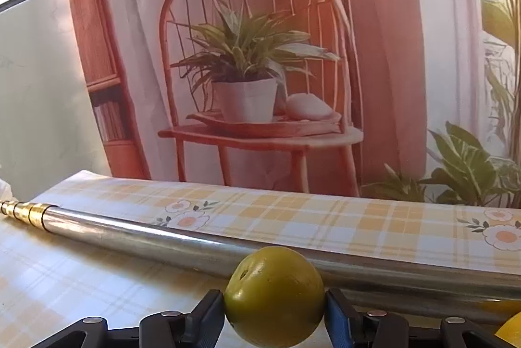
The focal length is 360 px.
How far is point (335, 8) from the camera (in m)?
0.49
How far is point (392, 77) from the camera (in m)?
0.51
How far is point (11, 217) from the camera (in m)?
0.40
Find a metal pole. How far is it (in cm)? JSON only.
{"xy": [387, 267], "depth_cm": 18.2}
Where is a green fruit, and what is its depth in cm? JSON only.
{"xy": [274, 297], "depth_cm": 12.8}
